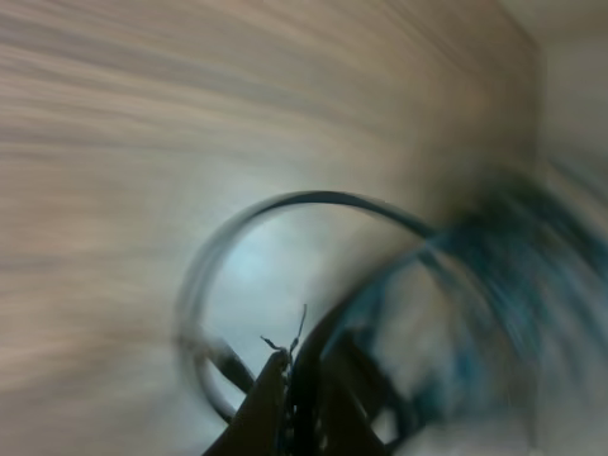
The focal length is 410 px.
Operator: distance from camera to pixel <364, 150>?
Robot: It's 37.1 cm away.
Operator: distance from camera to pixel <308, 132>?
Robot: It's 32.0 cm away.
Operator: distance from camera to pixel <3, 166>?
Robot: It's 18.3 cm away.
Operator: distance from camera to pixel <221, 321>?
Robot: It's 26.7 cm away.
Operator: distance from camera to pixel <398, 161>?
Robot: It's 41.0 cm away.
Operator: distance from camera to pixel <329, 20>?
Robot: It's 33.4 cm away.
